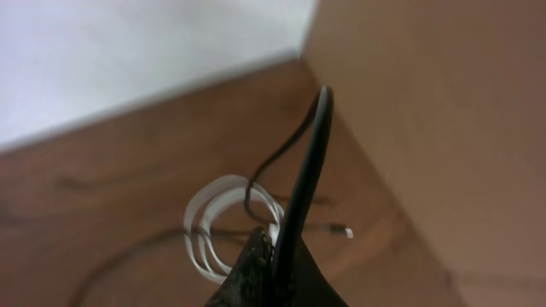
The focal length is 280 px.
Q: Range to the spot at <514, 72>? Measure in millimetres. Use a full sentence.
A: Looking through the camera, the spot at <514, 72> is about 210 mm away.
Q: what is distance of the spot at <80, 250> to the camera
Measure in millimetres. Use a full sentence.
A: Relative to the camera, the spot at <80, 250> sits at a depth of 318 mm.
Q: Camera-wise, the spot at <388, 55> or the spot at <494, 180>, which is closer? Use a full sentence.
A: Between the spot at <494, 180> and the spot at <388, 55>, the nearer to the camera turns out to be the spot at <494, 180>.
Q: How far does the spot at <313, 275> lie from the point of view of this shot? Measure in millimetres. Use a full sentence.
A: The z-distance from the camera to the spot at <313, 275> is 61 mm.
